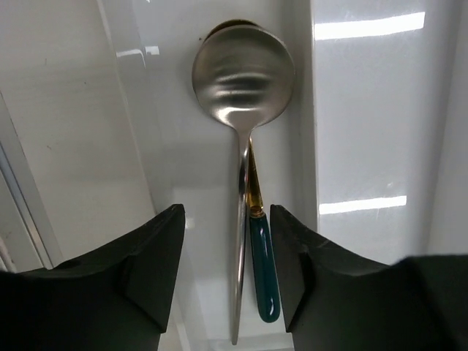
Query: you're the gripper. is the silver spoon less than 10 cm from your fingertips? Yes or no?
Result: Yes
Query: Left/right offset of the green handle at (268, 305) with respect to the end effector?
Result: 2.7 cm to the right
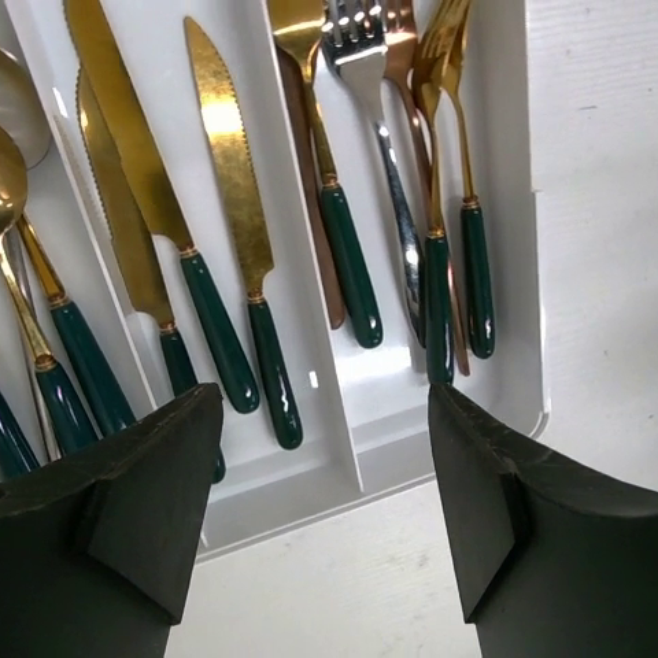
Query: you're the gripper. is the silver fork less than 30 cm from your fingertips? Yes or no?
Result: Yes
Query: Left/right offset of the white tray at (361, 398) with respect to the end effector?
Result: 1.6 cm to the right
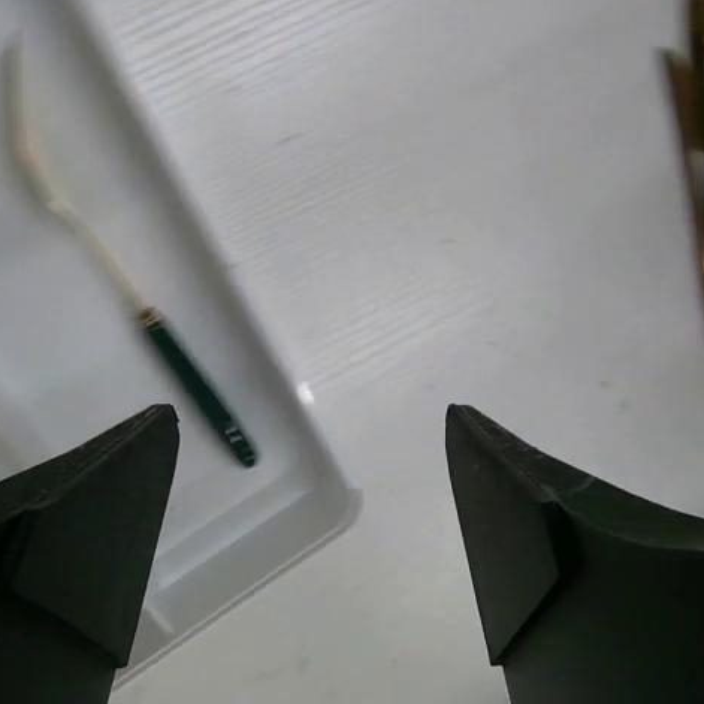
Query: you're the gripper. is the dark green handle at (168, 346) less than 20 cm from your fingertips? Yes or no?
Result: Yes
